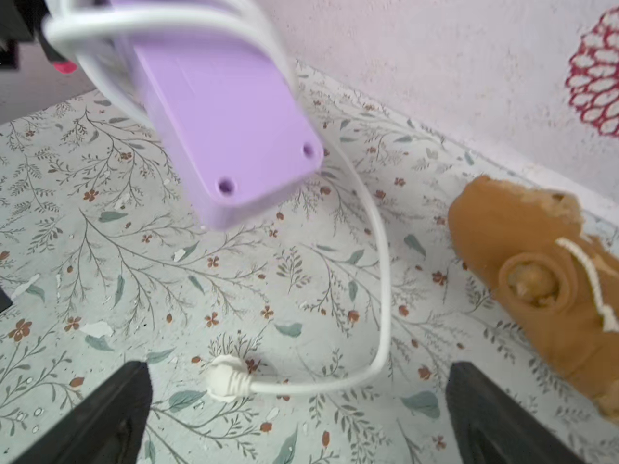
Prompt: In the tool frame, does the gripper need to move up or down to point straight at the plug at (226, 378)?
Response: Down

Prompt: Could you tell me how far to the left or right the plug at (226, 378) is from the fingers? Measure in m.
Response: Left by 0.066m

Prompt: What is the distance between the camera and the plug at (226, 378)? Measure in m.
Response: Approx. 0.287m

